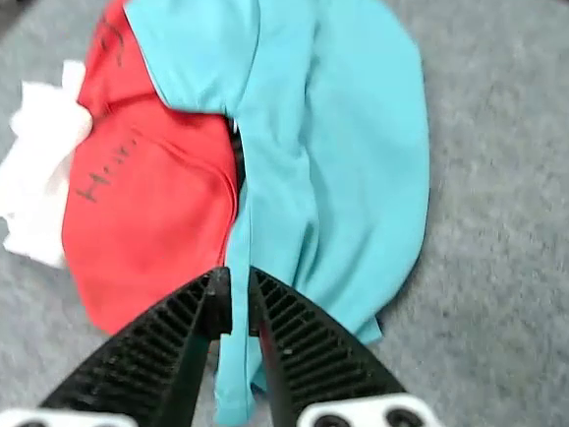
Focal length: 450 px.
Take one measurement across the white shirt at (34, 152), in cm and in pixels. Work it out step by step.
True size ≈ 13.4 cm
Opposite edges: (15, 253), (48, 84)
Size in the image = √((48 − 15)² + (253 − 84)²) = 172 px
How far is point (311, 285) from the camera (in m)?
0.259
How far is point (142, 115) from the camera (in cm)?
31.0
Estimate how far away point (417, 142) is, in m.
0.297
